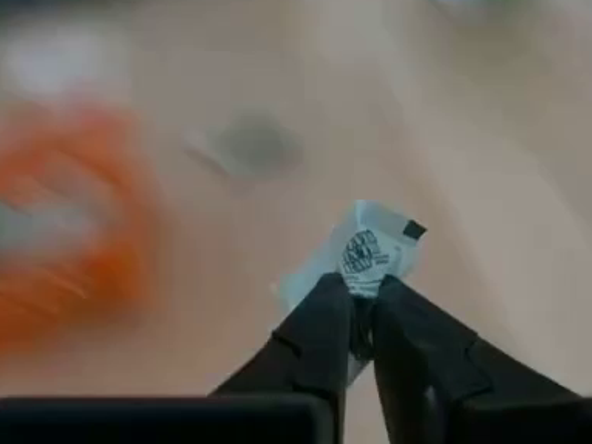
**Can you tell me which is farther away, the spot at column 153, row 217 or the spot at column 122, row 389?**
The spot at column 153, row 217.

**Could you estimate how far the spot at column 469, row 356 is from the camera (inches)? No need to be exact.**
3 in.

**Find the depth of the spot at column 478, row 263. Measure in inches. No need to be exact.**
8 in.

**camera distance: the spot at column 348, row 406 less than the spot at column 248, row 282? Write 1 for yes and 0 for no.**
1

**From the camera, how far is the spot at column 459, row 232 (inches)? No need to be exact.**
8 in.

